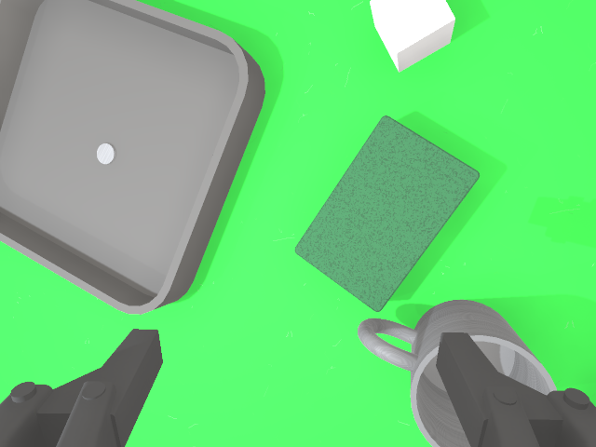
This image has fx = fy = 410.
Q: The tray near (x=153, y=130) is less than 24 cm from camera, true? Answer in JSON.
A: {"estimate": false}
